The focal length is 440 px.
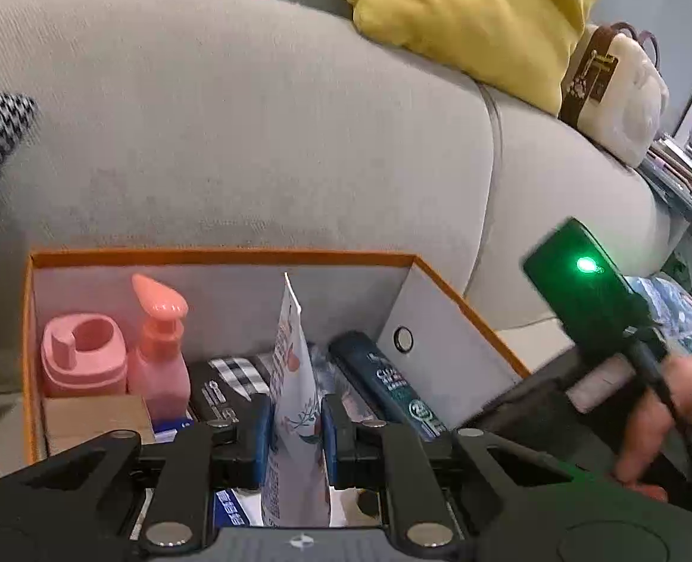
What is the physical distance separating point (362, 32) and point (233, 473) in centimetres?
38.8

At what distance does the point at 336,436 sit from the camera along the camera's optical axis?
0.105 metres

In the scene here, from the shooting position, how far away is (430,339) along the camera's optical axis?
14.25 inches

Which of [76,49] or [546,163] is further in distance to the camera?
[546,163]

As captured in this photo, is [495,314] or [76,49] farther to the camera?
[495,314]

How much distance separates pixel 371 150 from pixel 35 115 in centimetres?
26.4

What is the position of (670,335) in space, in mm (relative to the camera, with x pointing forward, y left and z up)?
(604, -555, -82)

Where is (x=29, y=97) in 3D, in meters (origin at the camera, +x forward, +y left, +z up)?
(0.200, 0.185, 0.115)

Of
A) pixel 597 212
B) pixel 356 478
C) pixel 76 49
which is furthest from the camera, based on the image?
pixel 597 212

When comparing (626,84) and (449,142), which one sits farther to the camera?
(626,84)

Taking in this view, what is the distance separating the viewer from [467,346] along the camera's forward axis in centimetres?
33.2

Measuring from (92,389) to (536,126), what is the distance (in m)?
0.568

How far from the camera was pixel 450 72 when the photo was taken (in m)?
0.426

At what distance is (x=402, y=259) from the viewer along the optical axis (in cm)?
36.3

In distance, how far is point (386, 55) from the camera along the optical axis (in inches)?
14.48

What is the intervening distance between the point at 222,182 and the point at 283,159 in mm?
51

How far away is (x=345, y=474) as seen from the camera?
0.309 feet

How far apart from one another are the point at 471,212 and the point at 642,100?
1.660ft

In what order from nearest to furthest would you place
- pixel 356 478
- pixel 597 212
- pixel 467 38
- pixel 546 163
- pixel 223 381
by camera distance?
pixel 356 478
pixel 223 381
pixel 467 38
pixel 546 163
pixel 597 212

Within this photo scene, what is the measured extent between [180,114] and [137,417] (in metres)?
0.196

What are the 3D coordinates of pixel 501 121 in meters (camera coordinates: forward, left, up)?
(0.479, -0.186, 0.189)

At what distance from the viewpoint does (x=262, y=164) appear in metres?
0.316

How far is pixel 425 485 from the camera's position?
7.5cm
